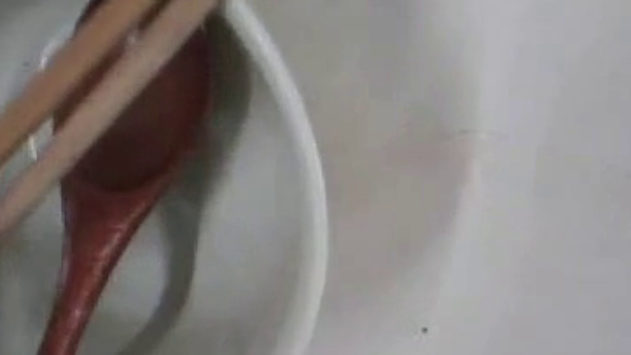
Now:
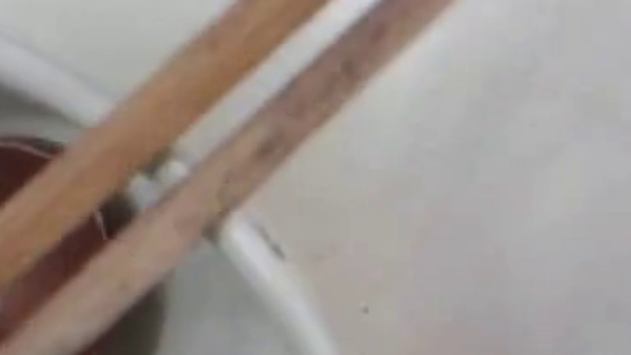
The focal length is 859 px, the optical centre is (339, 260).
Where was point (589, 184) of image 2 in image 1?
[435, 0]
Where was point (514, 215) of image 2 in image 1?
[391, 34]
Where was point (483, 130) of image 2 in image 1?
out of view
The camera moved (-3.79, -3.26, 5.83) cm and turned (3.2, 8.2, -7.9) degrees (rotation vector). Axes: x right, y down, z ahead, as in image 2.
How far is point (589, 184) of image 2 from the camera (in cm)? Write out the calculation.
Match in image 1: (435, 0)
Lens distortion: small
Corrected for the turn = (435, 0) rotated by (-3.2, -8.2, 7.9) degrees = (342, 60)
Shift in x = 342 - 589 = -247 px
Pixels from centre = 342 - 339 = 3 px
Depth = (focal length * move right - pixels from centre * move ahead) / shift = (859 * (-3.79) - 3 * 5.83) / (-247) = (-3255.61 - 17.49) / (-247) = -3273.1 / (-247) = 13.3 cm
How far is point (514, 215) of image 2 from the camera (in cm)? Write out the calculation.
Match in image 1: (391, 34)
Lens distortion: small
Corrected for the turn = (391, 34) rotated by (-3.2, -8.2, 7.9) degrees = (295, 85)
Shift in x = 295 - 514 = -219 px
Pixels from centre = 295 - 339 = -44 px
Depth = (focal length * move right - pixels from centre * move ahead) / shift = (859 * (-3.79) - (-44) * 5.83) / (-219) = (-3255.61 - (-256.52)) / (-219) = -2999.09 / (-219) = 13.7 cm
